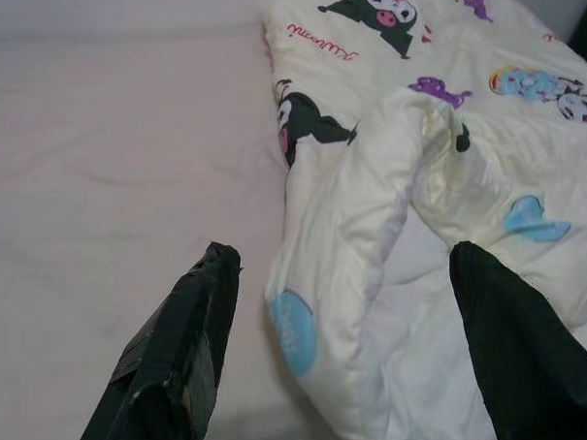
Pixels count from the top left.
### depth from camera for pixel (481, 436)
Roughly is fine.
0.36 meters

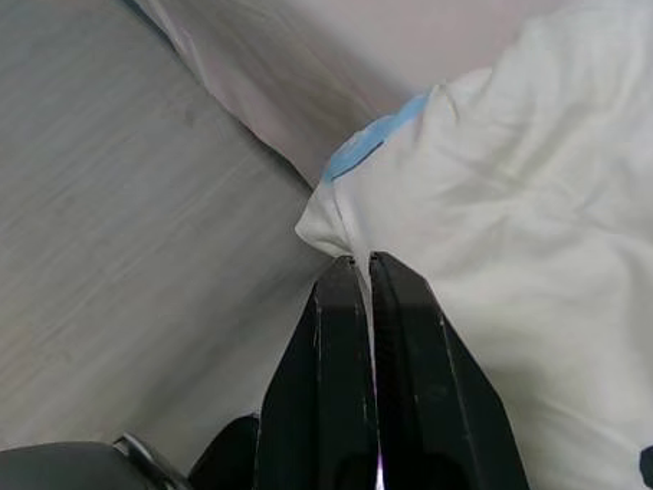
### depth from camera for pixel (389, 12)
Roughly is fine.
0.36 meters

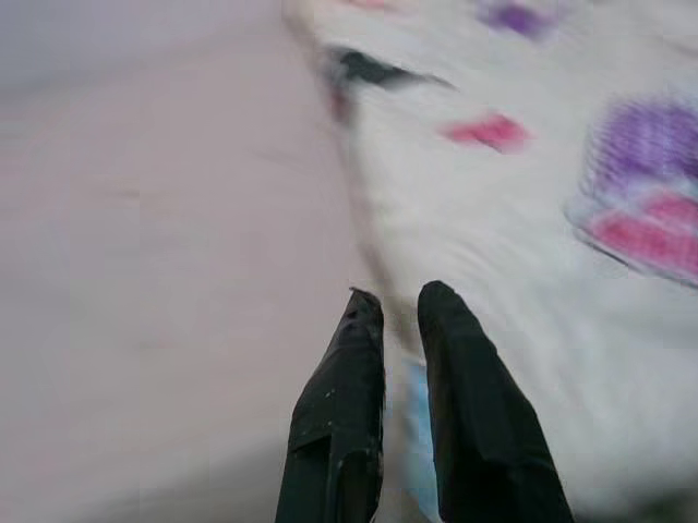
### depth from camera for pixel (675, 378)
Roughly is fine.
0.25 meters

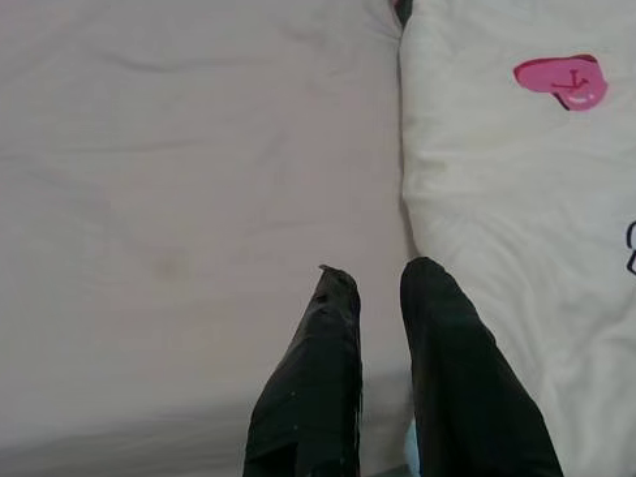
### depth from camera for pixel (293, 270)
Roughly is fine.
0.42 meters

